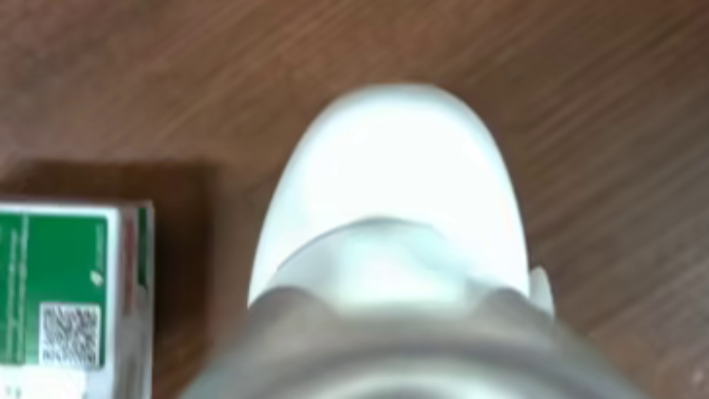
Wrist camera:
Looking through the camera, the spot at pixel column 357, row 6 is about 164 mm away.
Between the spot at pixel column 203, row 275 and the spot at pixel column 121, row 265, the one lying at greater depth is the spot at pixel column 203, row 275.
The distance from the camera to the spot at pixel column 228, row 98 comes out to 167 mm.
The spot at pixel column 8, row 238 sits 145 mm from the camera.
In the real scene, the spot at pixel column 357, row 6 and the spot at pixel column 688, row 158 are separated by 97 mm, point to point.
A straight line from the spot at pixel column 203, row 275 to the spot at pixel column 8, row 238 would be 46 mm long.
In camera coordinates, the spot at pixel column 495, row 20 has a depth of 163 mm.
